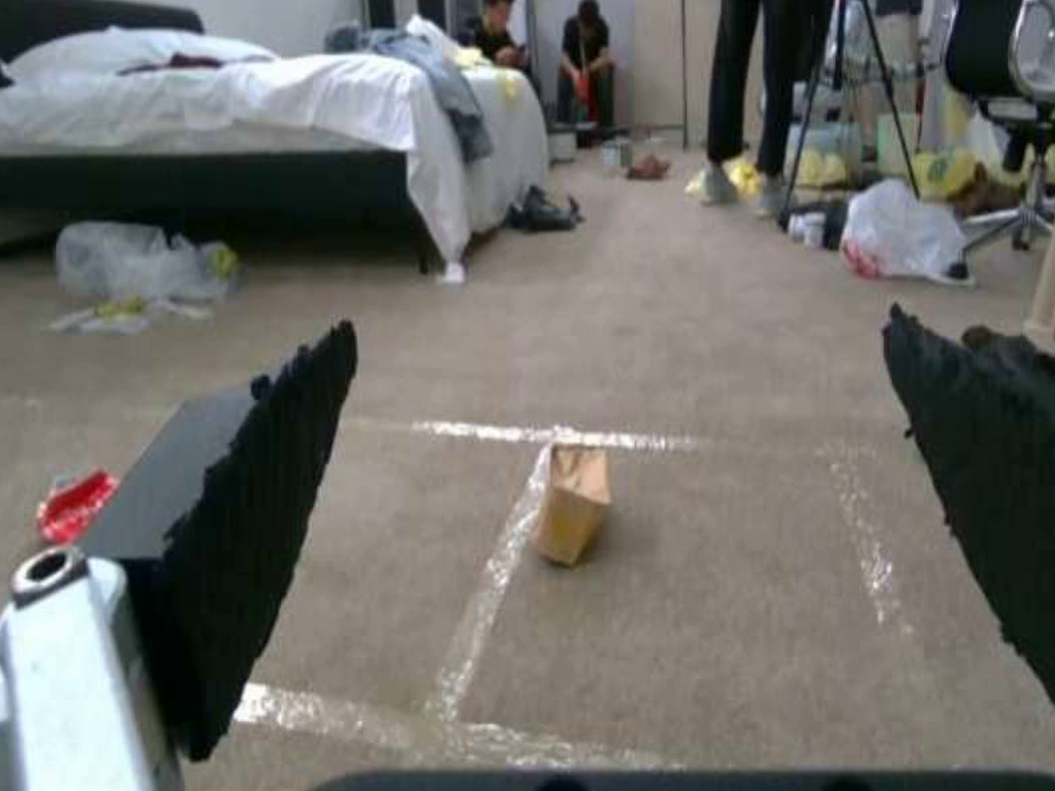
Does the width of the brown paper bag exceed 5 centimetres? (Y/N)
Y.
Looking at this photo, what's the depth of the brown paper bag in cm? Say it as you would aloud.
Ninety-one centimetres.
